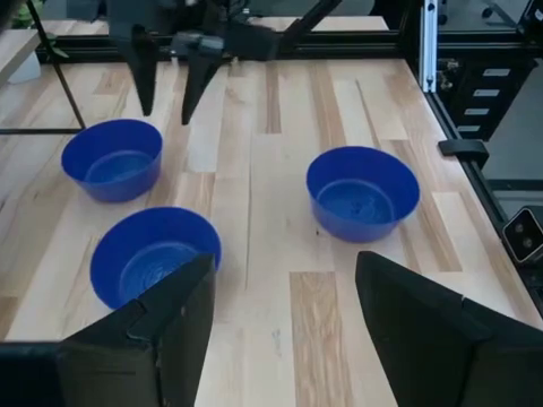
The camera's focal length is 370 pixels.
Query: Work out whether point 66,159 or point 114,97 is the more distant one.
Result: point 114,97
Query: How far does point 66,124 lie from the point of view of this shot? Give it in millimeters.
Result: 542
Query: how far away is point 324,130 from the camera in this shot
Give it in millimeters.
Result: 544
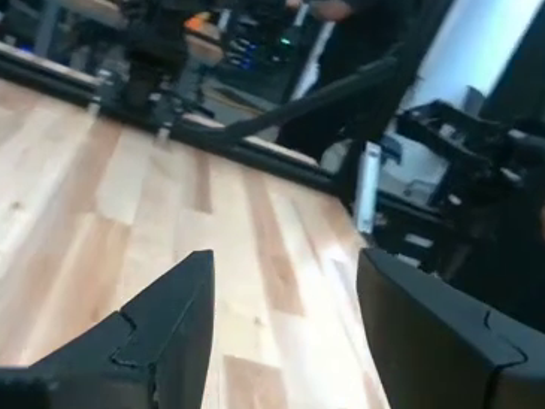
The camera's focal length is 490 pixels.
Query: Work out whether point 493,55 or point 518,288 is the more distant one.
Result: point 493,55
Query: How far does point 85,294 lie from the point of view of this shot? Give it in millimeters.
Result: 358
Query: how far away is point 512,358 from the camera in this shot
Give it in millimeters.
Result: 62
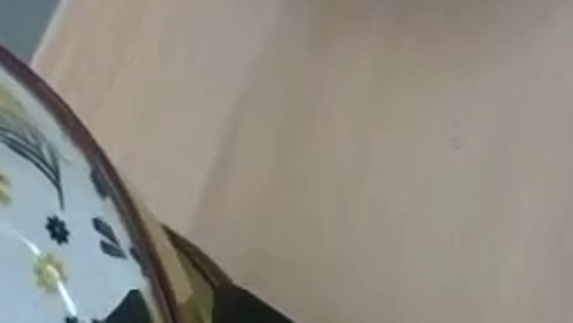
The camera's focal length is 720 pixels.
Query: How far does point 264,270 lie from the point of view of this shot? Give it in millimeters.
Result: 207
Query: how far away is point 255,157 from the camera in this shot
Give it in millimeters.
Result: 222
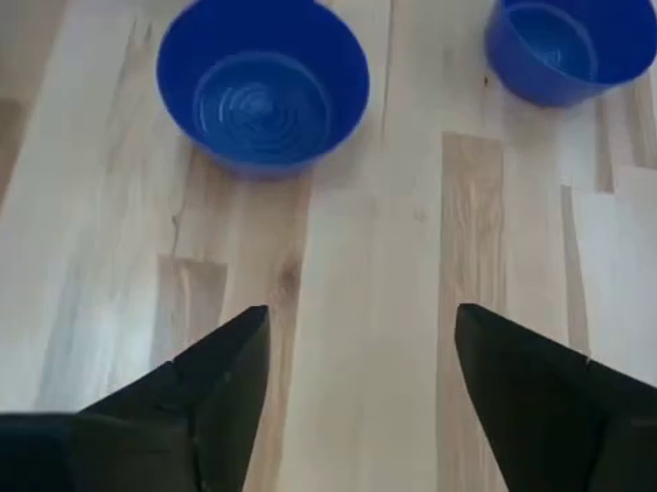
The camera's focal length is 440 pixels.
Query: How far does point 404,448 lie from the point of view of this shot? Give it in millimeters.
Result: 253
Query: how far away is point 201,213 from the camera in this shot
Give it in millimeters.
Result: 271
